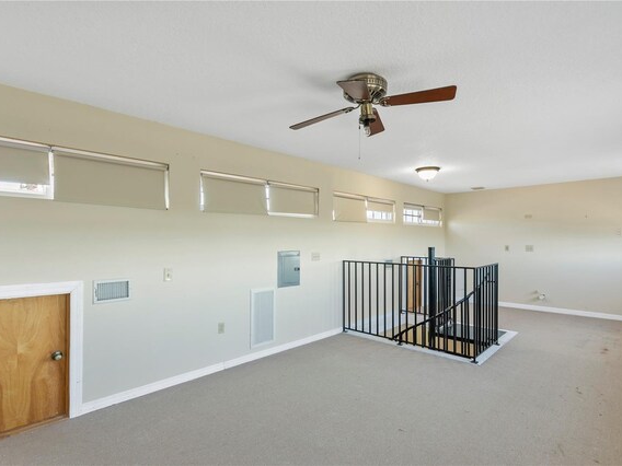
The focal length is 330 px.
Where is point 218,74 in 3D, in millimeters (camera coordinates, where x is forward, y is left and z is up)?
(2280, 654, 1116)

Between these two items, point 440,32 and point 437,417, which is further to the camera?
point 437,417

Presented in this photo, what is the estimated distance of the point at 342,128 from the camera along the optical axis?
133 inches

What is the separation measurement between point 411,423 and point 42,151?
3.68 m

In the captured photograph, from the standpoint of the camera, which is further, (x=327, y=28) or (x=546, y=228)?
(x=546, y=228)

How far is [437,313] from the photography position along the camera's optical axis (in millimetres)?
4896

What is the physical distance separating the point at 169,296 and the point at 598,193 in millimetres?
7495

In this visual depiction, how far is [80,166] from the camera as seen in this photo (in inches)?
108

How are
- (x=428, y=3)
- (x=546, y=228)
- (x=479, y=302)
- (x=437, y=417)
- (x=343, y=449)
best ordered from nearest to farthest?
(x=428, y=3)
(x=343, y=449)
(x=437, y=417)
(x=479, y=302)
(x=546, y=228)

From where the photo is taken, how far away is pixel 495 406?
2858mm

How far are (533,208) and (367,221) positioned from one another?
379 centimetres

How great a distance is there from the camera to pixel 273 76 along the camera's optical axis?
2.28m

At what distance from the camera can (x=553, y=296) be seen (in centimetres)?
658

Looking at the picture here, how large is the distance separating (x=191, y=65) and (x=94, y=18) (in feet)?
1.88

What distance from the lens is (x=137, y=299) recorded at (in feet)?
9.89

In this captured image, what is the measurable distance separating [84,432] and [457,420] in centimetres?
291

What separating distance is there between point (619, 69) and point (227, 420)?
381cm

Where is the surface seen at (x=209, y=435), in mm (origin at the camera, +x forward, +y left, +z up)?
(2420, 760, -1522)

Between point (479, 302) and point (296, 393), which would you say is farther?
point (479, 302)

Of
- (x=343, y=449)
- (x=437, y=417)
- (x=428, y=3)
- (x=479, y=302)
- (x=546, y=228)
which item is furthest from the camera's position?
(x=546, y=228)

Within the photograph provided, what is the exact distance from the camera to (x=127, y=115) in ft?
9.77

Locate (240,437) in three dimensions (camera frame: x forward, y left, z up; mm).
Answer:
(2417, 529, -1525)

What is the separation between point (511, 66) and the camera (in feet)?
7.15
